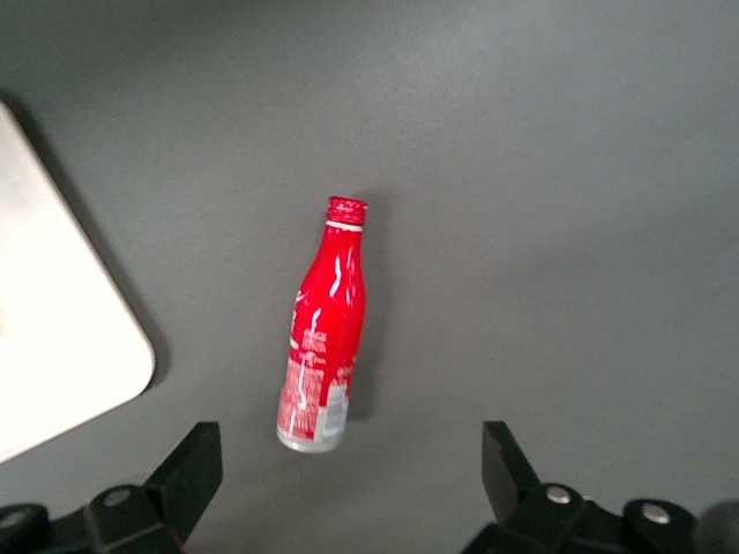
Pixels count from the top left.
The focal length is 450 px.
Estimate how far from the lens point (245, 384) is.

35.4 centimetres.

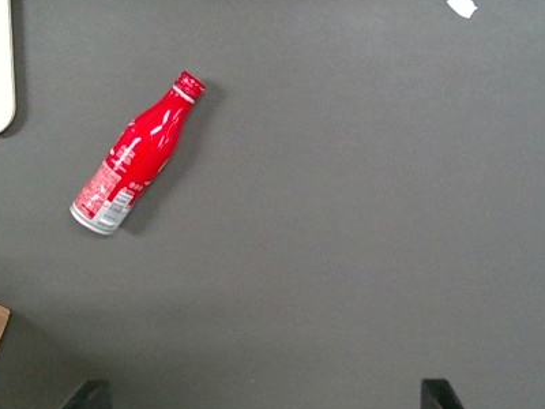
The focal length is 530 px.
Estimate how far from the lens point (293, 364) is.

59.2 centimetres.

